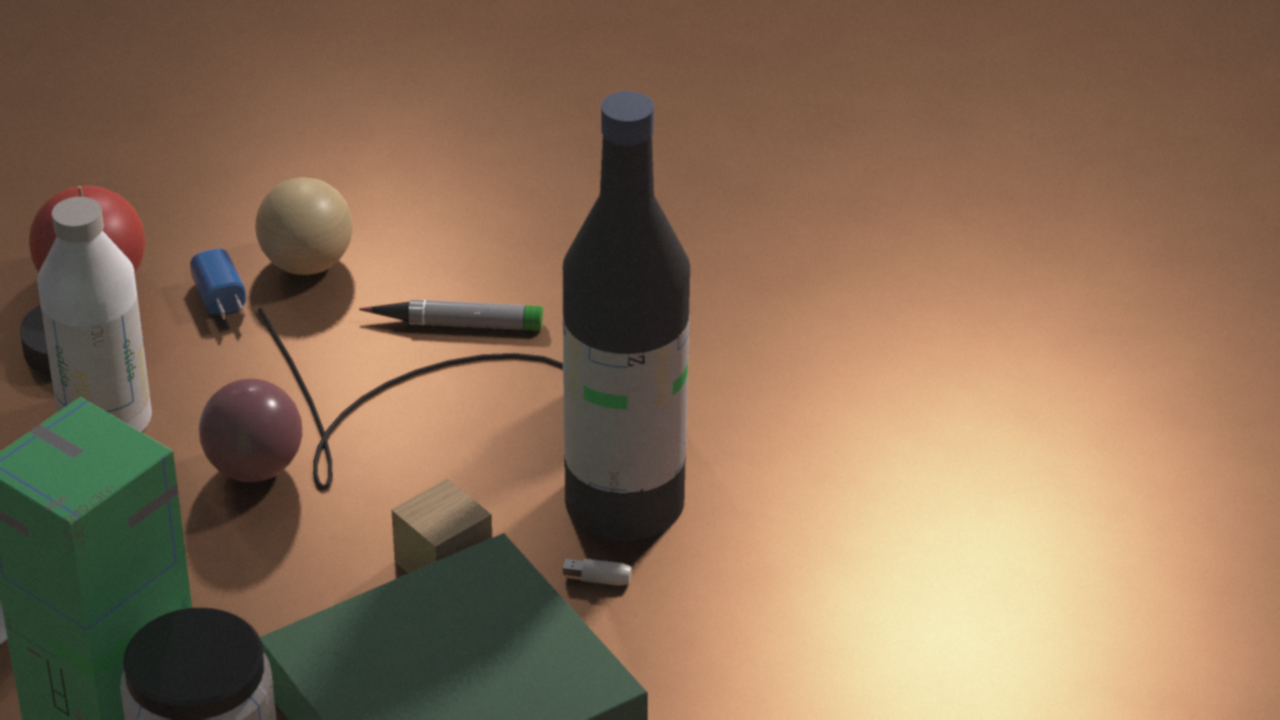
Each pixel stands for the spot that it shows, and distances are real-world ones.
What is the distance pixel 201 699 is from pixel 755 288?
62.6cm

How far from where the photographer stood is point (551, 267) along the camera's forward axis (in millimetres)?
2059

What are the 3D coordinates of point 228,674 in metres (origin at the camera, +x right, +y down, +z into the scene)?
(-0.217, 0.166, 1.562)

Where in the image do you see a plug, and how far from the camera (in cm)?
(218,282), 200.2 cm

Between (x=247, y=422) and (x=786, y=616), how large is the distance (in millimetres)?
355

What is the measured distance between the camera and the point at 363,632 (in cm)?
172.4

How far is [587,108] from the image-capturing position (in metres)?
2.210

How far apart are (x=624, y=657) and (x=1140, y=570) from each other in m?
0.327

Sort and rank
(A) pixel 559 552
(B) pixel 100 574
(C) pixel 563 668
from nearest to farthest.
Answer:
(B) pixel 100 574
(C) pixel 563 668
(A) pixel 559 552

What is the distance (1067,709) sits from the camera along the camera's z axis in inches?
68.36

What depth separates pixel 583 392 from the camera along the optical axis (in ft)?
5.843

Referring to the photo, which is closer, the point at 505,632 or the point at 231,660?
the point at 231,660

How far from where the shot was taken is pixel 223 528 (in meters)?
1.851

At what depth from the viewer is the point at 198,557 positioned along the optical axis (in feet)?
6.004

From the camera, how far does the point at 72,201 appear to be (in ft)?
6.022

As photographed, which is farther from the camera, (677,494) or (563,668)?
(677,494)

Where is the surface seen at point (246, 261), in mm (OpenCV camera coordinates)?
(-274, -68, 2062)

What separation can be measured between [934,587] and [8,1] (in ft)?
3.078
